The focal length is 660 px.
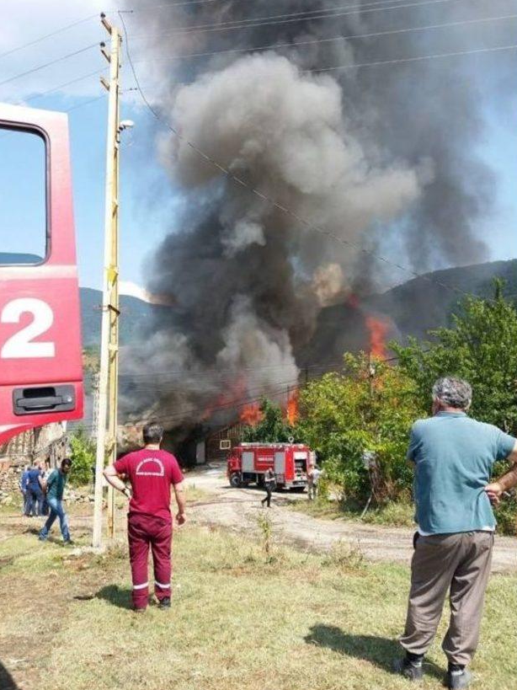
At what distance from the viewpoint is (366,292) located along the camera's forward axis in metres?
52.7

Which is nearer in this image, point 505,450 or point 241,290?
point 505,450

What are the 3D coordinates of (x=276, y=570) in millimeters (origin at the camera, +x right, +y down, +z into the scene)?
(191, 2385, 7023)

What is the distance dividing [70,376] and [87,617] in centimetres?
278

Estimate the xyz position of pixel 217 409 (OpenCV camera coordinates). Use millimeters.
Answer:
(-2988, 4740, 48464)

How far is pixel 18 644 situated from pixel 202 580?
220 cm

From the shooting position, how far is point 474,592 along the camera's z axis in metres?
3.82

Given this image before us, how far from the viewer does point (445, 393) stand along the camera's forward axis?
4010mm

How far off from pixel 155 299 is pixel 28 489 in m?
33.1

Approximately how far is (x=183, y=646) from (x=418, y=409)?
1265 cm

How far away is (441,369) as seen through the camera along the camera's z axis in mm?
14954

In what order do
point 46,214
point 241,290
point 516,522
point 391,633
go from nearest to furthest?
1. point 46,214
2. point 391,633
3. point 516,522
4. point 241,290

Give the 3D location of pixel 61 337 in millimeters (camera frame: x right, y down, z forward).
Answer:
(-1057, -41, 3538)

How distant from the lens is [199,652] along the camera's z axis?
14.5 ft

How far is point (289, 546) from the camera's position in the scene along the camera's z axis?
10.9 m

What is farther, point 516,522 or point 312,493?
point 312,493

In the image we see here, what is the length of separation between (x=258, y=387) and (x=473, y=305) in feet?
115

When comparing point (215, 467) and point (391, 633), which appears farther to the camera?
point (215, 467)

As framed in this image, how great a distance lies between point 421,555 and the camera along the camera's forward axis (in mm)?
3906

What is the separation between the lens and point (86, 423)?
201ft

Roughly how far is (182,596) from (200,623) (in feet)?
3.21

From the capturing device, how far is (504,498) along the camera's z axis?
12.6 metres

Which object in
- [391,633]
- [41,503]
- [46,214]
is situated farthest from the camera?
[41,503]
